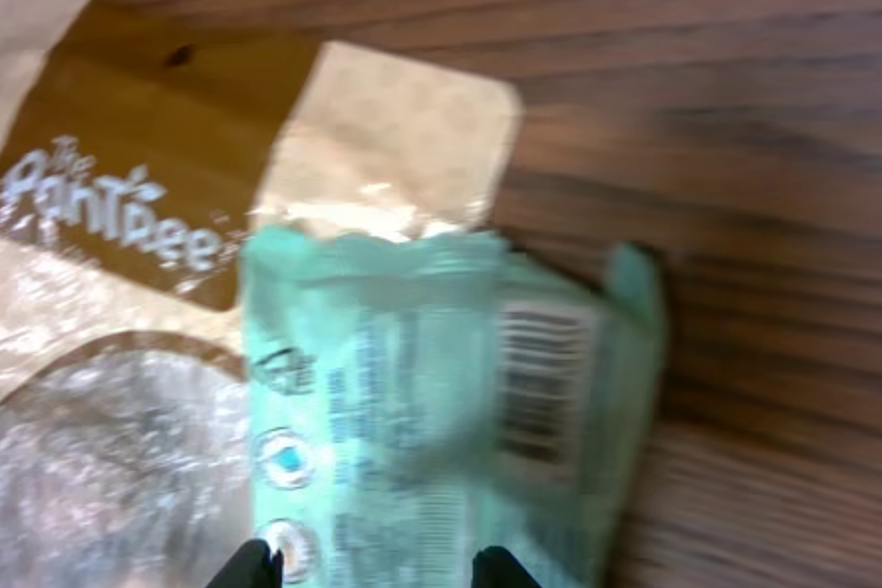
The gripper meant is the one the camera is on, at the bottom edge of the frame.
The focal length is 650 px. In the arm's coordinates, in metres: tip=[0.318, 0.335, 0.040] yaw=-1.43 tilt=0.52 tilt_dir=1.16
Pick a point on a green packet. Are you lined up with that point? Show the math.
Green packet: pixel (453, 374)
Going straight down, the gripper lands at: (445, 520)
Error right in the image ≈ 0.001 m
Error up in the image ≈ 0.026 m
Image right, in the arm's axes = (cos(yaw), sin(yaw)) = (cos(-1.43), sin(-1.43)) = (0.140, -0.990)
Image up, in the arm's axes = (-sin(yaw), cos(yaw)) = (0.990, 0.140)
Move = error right × image right + error up × image up = 0.001 × (0.140, -0.990) + 0.026 × (0.990, 0.140) = (0.026, 0.003) m
New position = tip + move = (0.318, 0.335) + (0.026, 0.003) = (0.344, 0.338) m
Distance to move = √(0.026² + 0.003²) = 0.026 m
Lined up (within 0.02 m)? 0.026 ≥ 0.02, so no
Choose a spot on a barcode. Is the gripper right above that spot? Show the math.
Barcode: pixel (547, 330)
Going straight down, the gripper lands at: (445, 520)
Error right in the image ≈ 0.016 m
Error up in the image ≈ 0.034 m
Image right, in the arm's axes = (cos(yaw), sin(yaw)) = (cos(-1.43), sin(-1.43)) = (0.140, -0.990)
Image up, in the arm's axes = (-sin(yaw), cos(yaw)) = (0.990, 0.140)
Move = error right × image right + error up × image up = 0.016 × (0.140, -0.990) + 0.034 × (0.990, 0.140) = (0.036, -0.011) m
New position = tip + move = (0.318, 0.335) + (0.036, -0.011) = (0.354, 0.324) m
Distance to move = √(0.036² + (-0.011)²) = 0.038 m
Lined up (within 0.02 m)? 0.038 ≥ 0.02, so no
